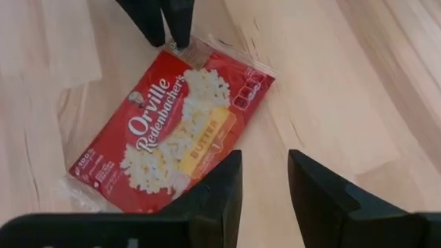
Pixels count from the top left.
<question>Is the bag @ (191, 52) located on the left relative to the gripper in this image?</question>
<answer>yes</answer>
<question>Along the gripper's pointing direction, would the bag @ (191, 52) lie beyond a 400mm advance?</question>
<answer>no</answer>
